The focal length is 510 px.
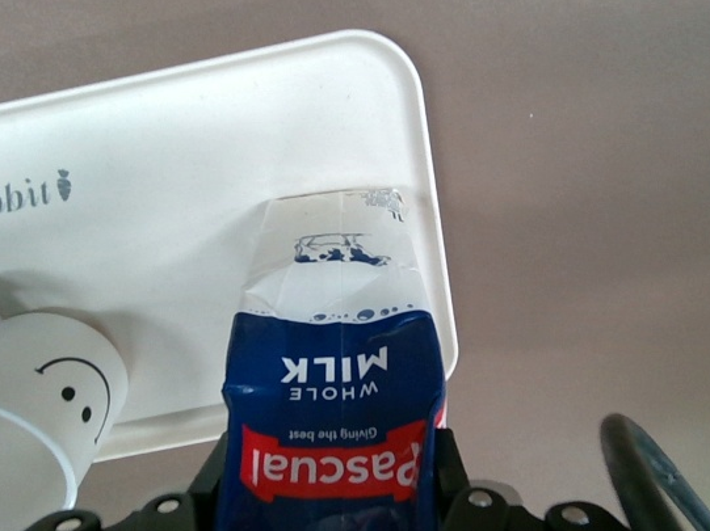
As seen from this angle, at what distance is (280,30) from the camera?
24.9 cm

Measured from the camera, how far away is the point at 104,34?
24.7 cm

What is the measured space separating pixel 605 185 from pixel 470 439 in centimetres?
19.5

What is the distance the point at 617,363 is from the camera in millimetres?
338

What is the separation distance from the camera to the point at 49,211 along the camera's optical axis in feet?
0.910

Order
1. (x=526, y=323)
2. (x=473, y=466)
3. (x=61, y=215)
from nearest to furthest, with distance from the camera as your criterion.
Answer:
(x=61, y=215), (x=526, y=323), (x=473, y=466)

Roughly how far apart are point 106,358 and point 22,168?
0.366ft

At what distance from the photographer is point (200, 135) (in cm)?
26.3

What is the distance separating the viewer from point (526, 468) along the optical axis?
1.225 ft

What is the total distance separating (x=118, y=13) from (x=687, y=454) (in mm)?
469

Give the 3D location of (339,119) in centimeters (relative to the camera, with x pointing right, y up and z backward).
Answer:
(-0.8, 7.5, -26.2)

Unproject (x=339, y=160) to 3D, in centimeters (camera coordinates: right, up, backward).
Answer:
(-0.8, 5.6, -27.0)

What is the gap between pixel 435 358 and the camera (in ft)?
0.457

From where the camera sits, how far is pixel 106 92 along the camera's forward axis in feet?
0.836

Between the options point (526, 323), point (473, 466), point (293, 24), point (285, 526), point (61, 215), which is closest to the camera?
point (285, 526)

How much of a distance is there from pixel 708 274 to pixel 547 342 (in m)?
0.109

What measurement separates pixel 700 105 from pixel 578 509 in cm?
26.0

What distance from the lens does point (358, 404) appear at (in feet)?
0.419

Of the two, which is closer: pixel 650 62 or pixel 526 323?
pixel 650 62

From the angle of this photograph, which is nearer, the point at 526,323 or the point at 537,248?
the point at 537,248

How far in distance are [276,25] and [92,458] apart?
0.786 feet

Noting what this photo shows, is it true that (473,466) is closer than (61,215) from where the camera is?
No

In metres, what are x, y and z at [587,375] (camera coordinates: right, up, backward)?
(0.159, -0.075, -0.341)
